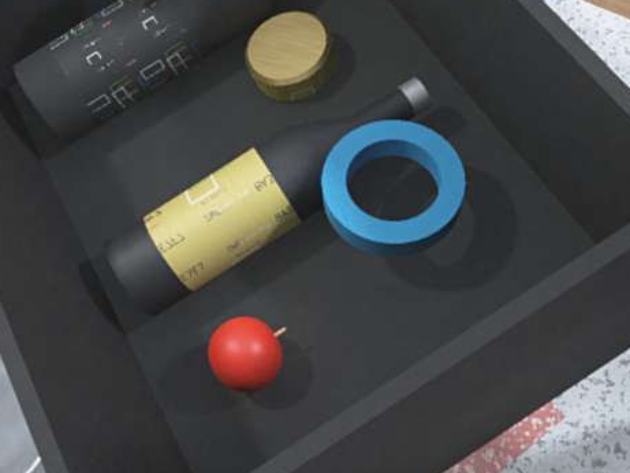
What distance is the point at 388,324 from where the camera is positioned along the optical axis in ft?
2.264

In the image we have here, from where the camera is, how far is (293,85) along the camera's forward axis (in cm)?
78.3

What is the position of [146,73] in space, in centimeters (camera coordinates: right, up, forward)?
(-15.9, 15.5, 80.6)

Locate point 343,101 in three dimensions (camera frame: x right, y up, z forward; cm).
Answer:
(2.7, 12.8, 79.5)

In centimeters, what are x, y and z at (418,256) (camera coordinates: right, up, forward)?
(8.8, -1.7, 70.9)

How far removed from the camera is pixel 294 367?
697 mm

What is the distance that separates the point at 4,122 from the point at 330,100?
0.309 meters

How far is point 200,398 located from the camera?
0.708 meters

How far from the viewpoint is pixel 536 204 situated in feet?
2.295

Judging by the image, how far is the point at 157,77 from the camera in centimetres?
81.6

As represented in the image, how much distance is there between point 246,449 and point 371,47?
0.396m

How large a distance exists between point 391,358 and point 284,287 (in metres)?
0.116

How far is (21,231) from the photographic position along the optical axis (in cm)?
65.8

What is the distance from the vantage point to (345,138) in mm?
683

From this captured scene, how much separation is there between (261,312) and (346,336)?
0.080 meters

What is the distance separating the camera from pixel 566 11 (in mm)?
777
